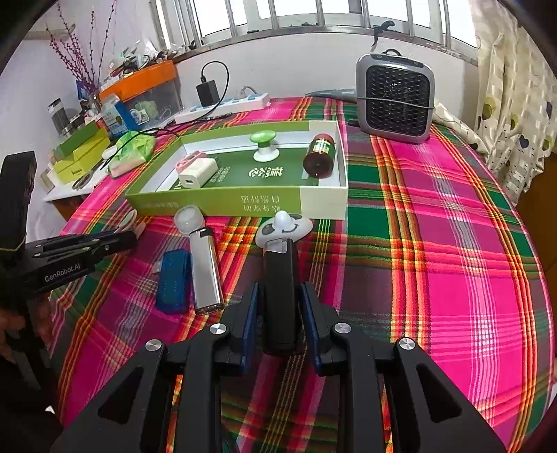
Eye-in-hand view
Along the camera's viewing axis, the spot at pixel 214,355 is 2.6 in out.
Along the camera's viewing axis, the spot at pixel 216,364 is 2.5 in out.
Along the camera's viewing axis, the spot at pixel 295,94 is 22.9 in out.
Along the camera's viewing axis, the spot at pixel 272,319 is 4.1 in out.
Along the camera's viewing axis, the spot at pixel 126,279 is 6.6 in out.
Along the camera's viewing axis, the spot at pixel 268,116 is 15.3 in out.
